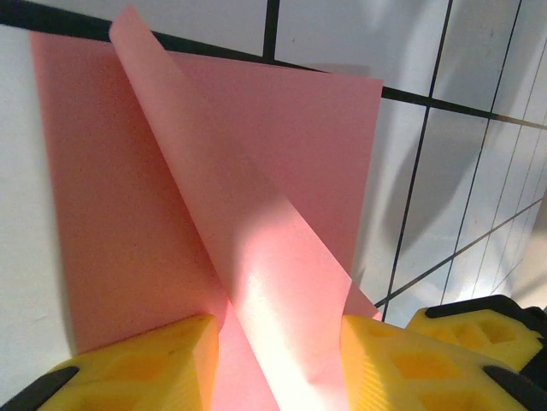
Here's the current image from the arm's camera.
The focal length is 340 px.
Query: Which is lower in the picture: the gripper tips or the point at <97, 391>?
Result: the point at <97, 391>
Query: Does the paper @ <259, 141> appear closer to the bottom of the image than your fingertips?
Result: no
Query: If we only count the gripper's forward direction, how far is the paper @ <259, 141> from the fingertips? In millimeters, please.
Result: 18 millimeters
